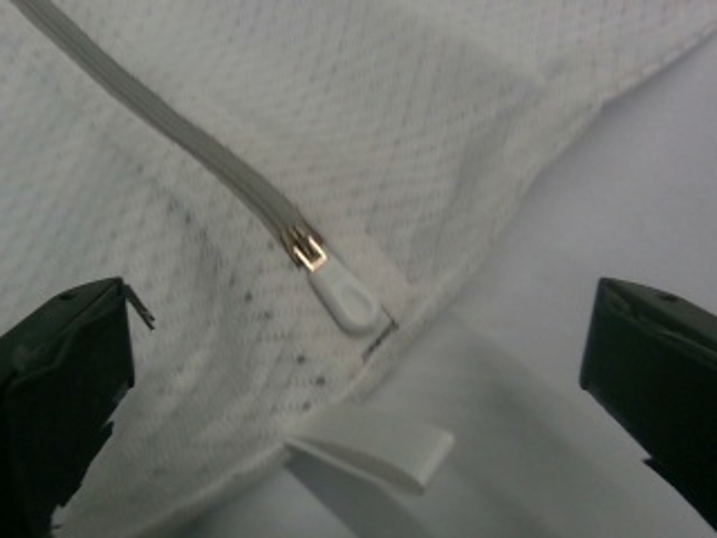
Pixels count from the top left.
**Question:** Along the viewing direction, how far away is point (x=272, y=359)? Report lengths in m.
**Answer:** 0.108

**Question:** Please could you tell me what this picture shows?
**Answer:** It shows a close view of a zipped white mesh fabric item on a pale surface, between two dark gripper fingers.

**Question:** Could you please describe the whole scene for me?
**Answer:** A white, textured mesh-like fabric with a grey zipper lies on a plain, pale surface. The zipper has a gold-coloured slider with a white pull, and a small white loop of fabric sticks out from the edge nearby. Two dark gripper fingers reach in from the left and right sides.

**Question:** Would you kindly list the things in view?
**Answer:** White mesh fabric, zipper, fabric loop, pale surface, two dark gripper fingers.

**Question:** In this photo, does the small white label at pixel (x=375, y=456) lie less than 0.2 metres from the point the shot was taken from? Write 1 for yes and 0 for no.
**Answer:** 1

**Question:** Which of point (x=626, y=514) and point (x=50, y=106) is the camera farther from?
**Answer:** point (x=50, y=106)

